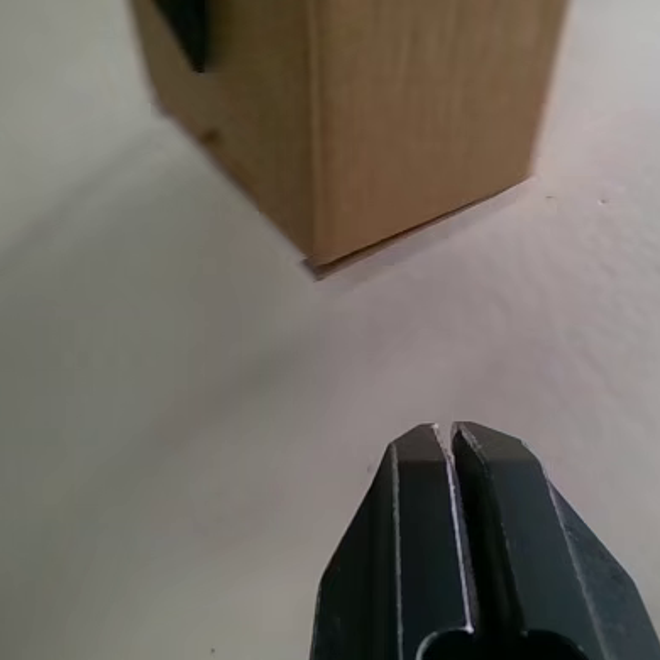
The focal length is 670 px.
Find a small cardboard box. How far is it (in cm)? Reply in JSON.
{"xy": [364, 114], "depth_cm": 13.7}
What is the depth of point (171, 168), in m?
0.19
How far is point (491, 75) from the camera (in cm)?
14.7
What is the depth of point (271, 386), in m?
0.16
